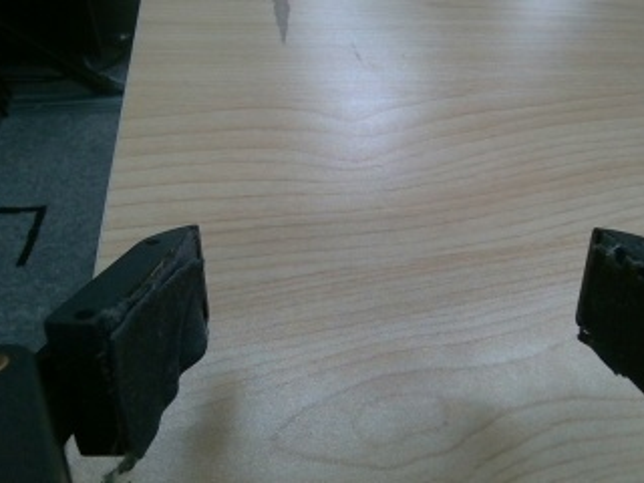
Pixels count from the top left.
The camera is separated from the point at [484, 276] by 13.5 centimeters.
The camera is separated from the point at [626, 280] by 7.7 centimeters.
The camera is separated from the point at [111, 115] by 110.0 centimeters.
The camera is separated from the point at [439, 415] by 10.9 centimeters.
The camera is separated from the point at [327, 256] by 13.8 centimeters.
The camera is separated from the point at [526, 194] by 15.9 centimeters.
